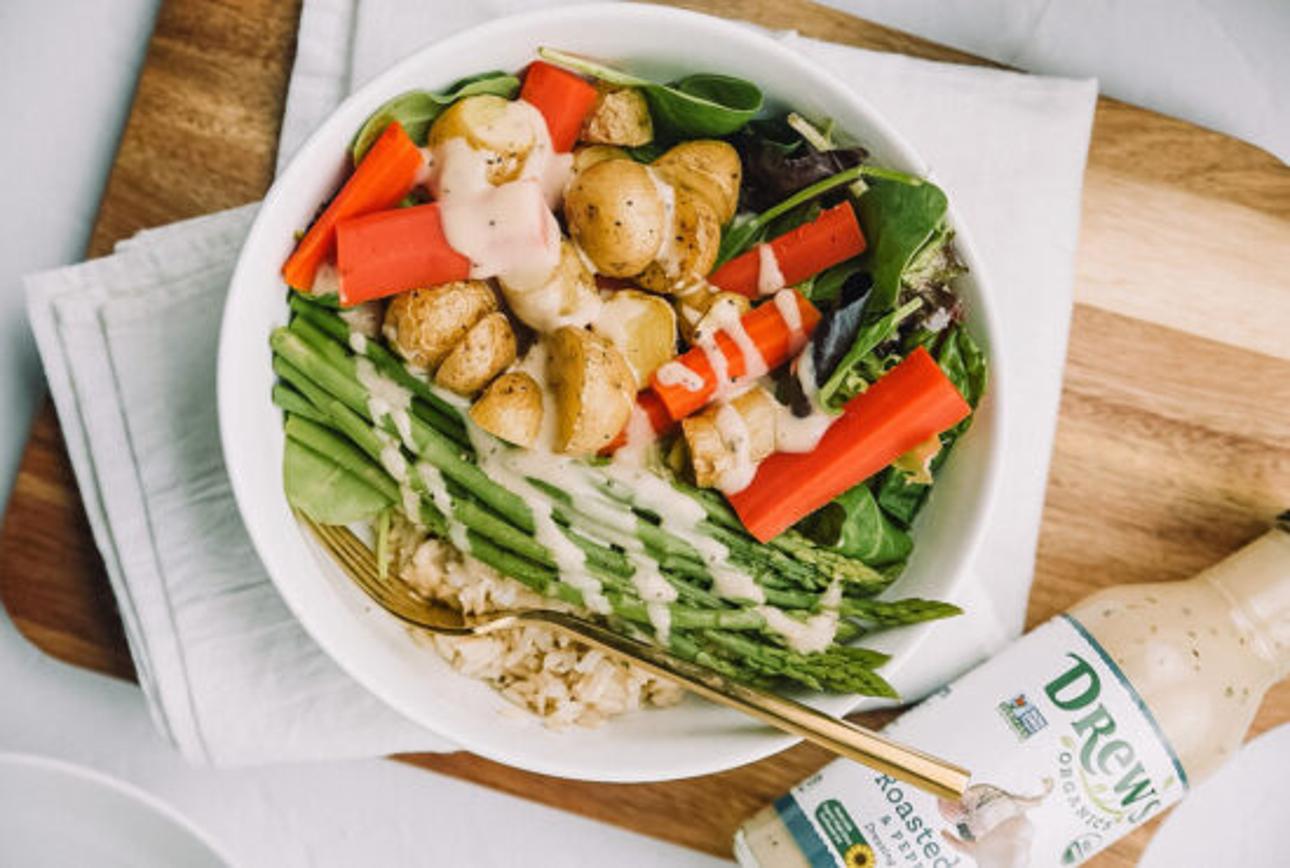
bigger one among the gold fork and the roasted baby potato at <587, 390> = the gold fork
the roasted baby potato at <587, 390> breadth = 2.2 centimetres
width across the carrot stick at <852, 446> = 1.7 centimetres
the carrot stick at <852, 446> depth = 45.1 centimetres
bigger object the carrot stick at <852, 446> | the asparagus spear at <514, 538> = the asparagus spear
